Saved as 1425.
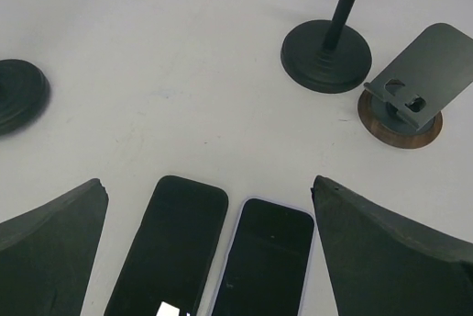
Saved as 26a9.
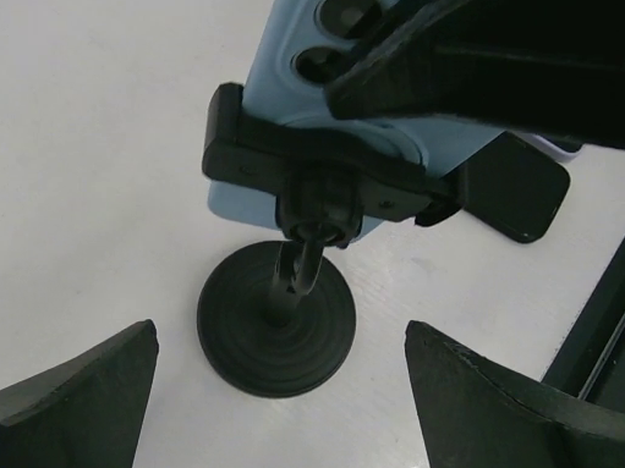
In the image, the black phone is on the right.
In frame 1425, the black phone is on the left.
